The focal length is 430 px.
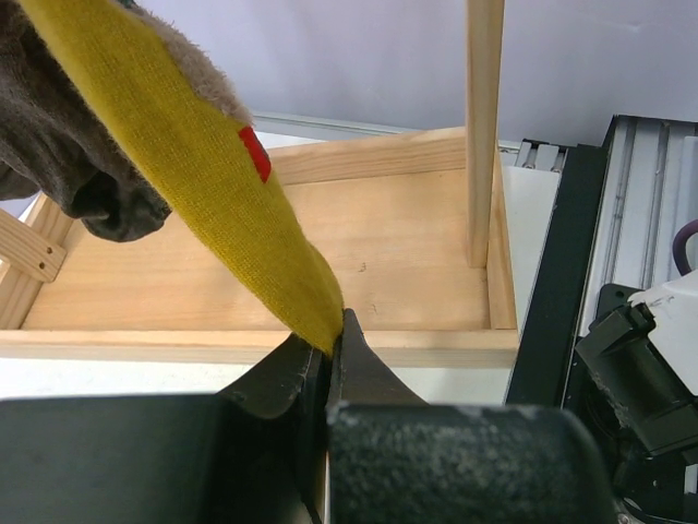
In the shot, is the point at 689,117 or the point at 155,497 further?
the point at 689,117

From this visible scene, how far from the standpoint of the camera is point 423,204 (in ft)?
1.513

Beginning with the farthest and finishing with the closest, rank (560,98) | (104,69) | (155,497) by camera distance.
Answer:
(560,98)
(104,69)
(155,497)

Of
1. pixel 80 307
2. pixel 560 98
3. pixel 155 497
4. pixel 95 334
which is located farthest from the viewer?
pixel 80 307

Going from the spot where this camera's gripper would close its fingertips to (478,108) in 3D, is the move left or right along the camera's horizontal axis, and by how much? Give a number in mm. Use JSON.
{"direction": "right", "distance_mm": 82}

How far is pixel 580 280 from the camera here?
15.58 inches

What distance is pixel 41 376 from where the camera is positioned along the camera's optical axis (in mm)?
476

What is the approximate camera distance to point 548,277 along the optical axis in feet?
1.323

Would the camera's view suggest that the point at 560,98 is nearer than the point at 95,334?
No

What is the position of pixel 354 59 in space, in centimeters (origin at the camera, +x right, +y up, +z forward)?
(1.0, 25.4, 52.3)

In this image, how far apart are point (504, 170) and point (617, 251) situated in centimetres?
14.4

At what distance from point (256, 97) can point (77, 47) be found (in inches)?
24.88

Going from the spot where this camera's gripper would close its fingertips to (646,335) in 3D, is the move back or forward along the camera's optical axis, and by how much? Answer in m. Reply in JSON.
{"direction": "forward", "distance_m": 0.062}

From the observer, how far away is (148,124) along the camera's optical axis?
2.89 inches

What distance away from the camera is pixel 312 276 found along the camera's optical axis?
0.106 m

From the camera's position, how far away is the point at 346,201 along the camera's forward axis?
0.490 metres

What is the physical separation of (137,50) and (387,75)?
0.504 m

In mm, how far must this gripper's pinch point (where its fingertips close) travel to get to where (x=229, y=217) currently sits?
71

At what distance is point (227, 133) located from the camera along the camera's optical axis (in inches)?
3.25

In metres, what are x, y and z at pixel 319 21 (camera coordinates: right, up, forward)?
(-0.033, 0.287, 0.498)

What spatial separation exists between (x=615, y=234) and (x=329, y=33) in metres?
0.383

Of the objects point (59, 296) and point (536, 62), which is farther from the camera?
point (59, 296)

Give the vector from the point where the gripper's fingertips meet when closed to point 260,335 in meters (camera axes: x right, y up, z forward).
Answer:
(-0.070, -0.043, 0.224)

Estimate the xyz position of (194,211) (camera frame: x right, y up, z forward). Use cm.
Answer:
(-2.9, 1.1, 8.3)

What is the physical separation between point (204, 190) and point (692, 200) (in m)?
0.478

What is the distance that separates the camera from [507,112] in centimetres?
50.2

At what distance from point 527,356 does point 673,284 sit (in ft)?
0.615
